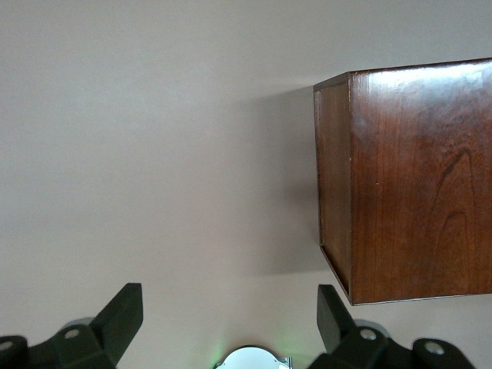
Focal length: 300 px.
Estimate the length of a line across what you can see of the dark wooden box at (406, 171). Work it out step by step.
True span: about 34.4 cm
Edge pixels: (402, 67), (412, 298)
Span in pixels = sqrt((412 - 402)^2 + (298 - 67)^2) = 231 px
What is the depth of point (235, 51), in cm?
57.5
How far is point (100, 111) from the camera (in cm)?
60.2
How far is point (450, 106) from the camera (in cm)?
39.3
